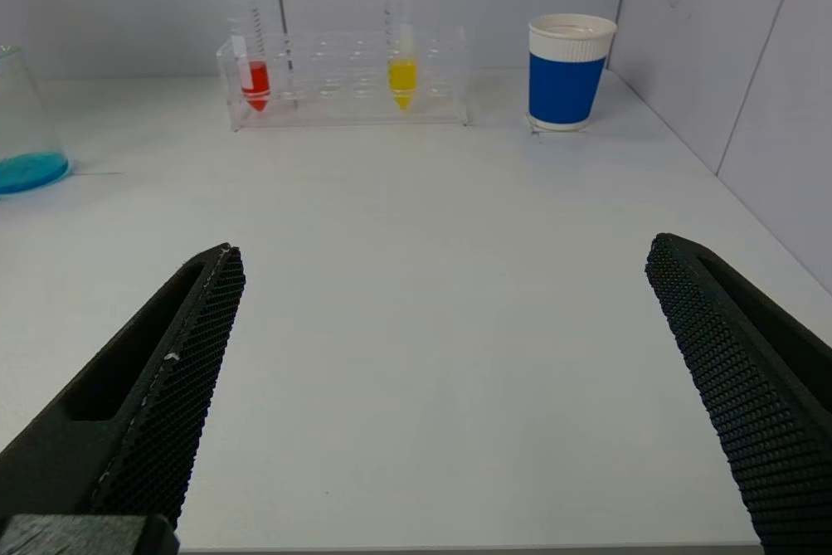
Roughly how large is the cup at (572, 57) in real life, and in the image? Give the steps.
Physical size ≈ 10.9 cm
Endpoints: (572, 130), (573, 14)
Size in pixels = √((573 − 572)² + (130 − 14)²) = 116 px
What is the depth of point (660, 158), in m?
0.477
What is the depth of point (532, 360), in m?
0.292
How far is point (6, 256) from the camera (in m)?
0.379
